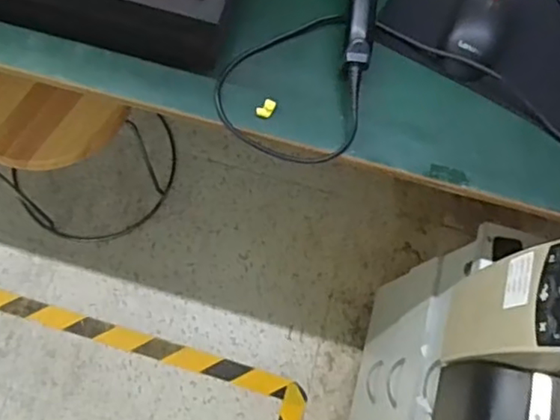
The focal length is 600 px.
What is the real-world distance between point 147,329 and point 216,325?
0.481 feet

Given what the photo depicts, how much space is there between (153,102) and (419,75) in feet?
0.942

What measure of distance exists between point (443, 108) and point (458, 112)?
1.6 cm

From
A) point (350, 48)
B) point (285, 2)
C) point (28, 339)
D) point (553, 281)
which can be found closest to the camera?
point (553, 281)

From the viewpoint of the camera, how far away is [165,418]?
1.243 m

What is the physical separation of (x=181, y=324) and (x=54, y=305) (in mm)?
275

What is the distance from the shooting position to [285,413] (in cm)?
127.3

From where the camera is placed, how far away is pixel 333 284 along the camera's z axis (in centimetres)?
134.0

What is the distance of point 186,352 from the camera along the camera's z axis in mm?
1278

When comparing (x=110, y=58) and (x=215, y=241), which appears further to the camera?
(x=215, y=241)

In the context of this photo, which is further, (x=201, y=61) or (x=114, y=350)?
(x=114, y=350)

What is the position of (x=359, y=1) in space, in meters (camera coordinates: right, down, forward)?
(0.080, -0.215, 0.613)

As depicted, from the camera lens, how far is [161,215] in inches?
52.77

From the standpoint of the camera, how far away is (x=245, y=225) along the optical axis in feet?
4.454

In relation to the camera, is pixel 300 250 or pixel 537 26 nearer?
pixel 537 26

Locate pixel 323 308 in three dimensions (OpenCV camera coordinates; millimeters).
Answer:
(88, 208, 1328)

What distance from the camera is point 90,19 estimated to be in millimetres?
587

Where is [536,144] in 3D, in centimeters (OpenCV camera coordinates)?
(26.3, -7.0, 65.0)

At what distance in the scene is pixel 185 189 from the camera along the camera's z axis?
1362mm

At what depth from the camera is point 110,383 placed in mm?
1246

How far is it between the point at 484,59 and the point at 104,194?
37.00 inches

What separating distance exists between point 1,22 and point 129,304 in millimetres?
783

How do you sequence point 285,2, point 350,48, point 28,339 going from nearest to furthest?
point 350,48, point 285,2, point 28,339
